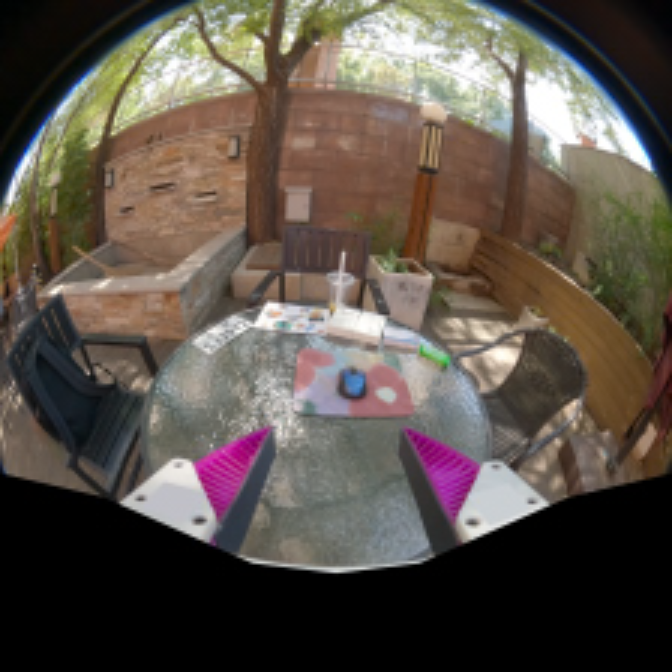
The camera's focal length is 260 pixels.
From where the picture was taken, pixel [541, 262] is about 6.8 feet away.
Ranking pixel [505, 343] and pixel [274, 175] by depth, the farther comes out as pixel [274, 175].
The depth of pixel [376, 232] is 10.8 feet.
